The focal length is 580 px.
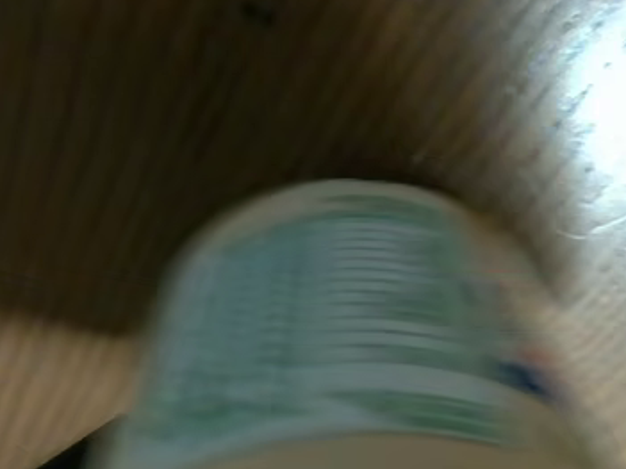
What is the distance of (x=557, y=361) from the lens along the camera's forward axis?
0.117 m

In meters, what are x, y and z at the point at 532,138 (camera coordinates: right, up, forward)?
(0.035, 0.015, 0.089)

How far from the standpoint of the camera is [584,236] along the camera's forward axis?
0.099 m

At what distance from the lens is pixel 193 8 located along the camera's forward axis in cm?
8.2

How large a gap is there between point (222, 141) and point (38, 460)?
9.9cm

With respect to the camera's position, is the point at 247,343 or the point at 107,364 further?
the point at 107,364

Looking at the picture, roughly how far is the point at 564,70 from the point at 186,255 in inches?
2.77

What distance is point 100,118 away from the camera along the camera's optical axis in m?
0.093

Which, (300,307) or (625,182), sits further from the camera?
(625,182)

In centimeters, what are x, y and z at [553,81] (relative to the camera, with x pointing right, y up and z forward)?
(3.6, 2.3, 8.4)

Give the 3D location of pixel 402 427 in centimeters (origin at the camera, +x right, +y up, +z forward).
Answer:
(0.8, -1.7, 4.9)

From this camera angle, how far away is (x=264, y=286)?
0.233ft

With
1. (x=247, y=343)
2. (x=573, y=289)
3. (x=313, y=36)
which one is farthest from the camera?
(x=573, y=289)

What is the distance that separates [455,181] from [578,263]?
3.0 cm

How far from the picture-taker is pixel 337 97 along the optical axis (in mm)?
88

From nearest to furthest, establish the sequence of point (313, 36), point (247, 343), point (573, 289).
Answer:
point (247, 343), point (313, 36), point (573, 289)

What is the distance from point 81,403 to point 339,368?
0.313 feet

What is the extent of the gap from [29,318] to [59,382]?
18 mm

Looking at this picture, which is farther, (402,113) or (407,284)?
(402,113)

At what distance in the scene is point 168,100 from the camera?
9.0 centimetres

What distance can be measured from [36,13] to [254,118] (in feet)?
0.106

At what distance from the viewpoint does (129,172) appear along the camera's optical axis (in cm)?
9.8

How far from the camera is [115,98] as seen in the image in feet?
0.298
